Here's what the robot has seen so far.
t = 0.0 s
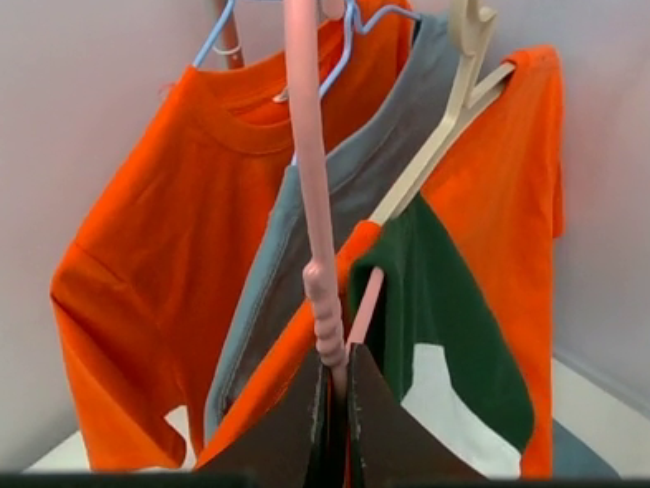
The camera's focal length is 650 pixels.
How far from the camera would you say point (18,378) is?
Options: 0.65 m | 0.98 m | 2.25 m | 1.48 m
0.65 m
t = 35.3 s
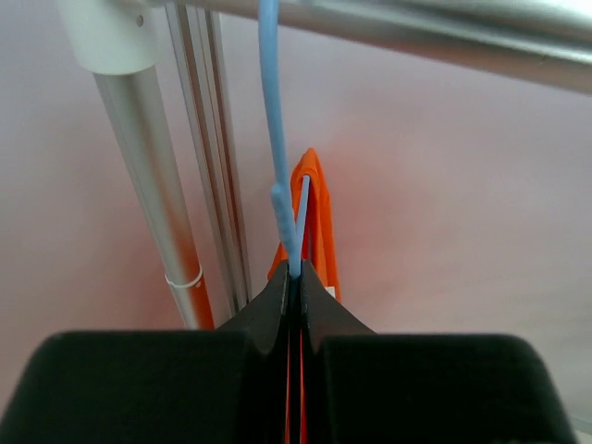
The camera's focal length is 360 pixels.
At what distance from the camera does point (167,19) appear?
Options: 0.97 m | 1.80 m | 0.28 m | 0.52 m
0.28 m
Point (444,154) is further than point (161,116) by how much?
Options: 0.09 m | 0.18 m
0.18 m
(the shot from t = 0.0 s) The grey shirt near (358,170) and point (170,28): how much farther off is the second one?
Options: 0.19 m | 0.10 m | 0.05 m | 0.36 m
0.19 m
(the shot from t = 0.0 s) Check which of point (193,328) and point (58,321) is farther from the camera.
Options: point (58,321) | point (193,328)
point (193,328)
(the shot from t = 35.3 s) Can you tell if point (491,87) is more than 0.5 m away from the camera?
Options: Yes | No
No
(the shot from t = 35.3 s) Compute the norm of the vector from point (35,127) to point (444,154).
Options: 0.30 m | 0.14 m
0.30 m
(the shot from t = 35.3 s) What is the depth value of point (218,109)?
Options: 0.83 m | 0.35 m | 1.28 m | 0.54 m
0.35 m
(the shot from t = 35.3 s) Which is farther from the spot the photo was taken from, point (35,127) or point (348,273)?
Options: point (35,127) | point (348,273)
point (348,273)
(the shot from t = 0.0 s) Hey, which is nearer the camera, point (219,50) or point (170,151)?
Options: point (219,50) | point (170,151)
point (170,151)
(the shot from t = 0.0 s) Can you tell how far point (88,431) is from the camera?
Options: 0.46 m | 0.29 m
0.46 m
